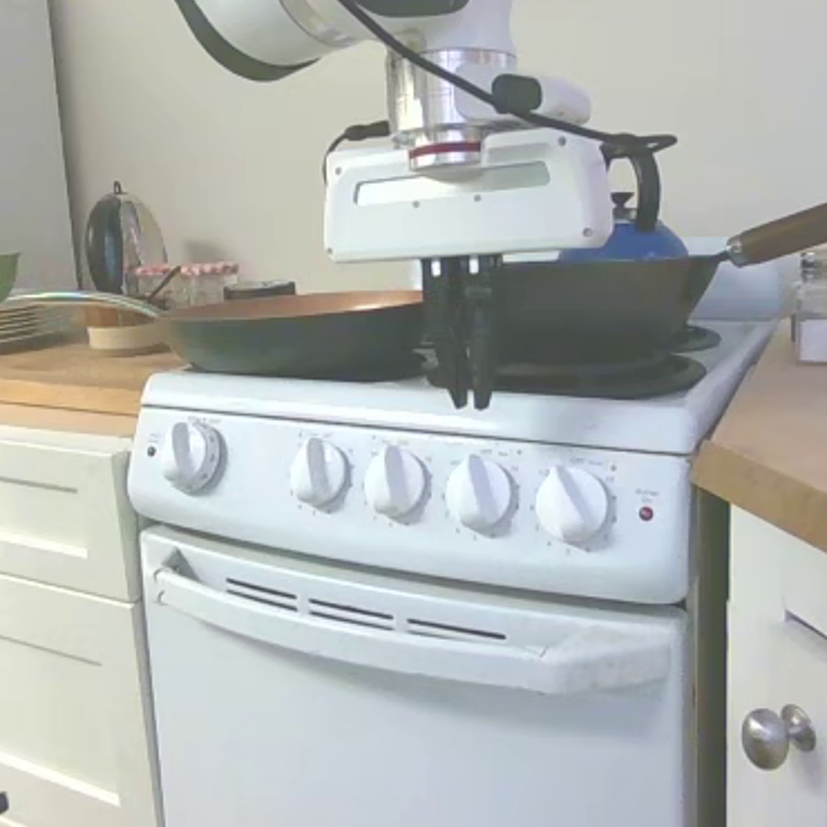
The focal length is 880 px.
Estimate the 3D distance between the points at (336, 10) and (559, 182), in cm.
16.3
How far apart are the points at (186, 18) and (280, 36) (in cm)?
7.4
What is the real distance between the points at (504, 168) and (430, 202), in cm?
5.5
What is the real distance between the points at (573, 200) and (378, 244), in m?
0.140
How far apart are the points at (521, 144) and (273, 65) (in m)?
0.169
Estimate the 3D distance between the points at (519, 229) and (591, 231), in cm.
4.5
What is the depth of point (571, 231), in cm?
52.8
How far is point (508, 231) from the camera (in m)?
0.549
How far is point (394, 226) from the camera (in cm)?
59.0
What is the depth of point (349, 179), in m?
0.607
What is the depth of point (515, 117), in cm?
52.8
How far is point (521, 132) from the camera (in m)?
0.531
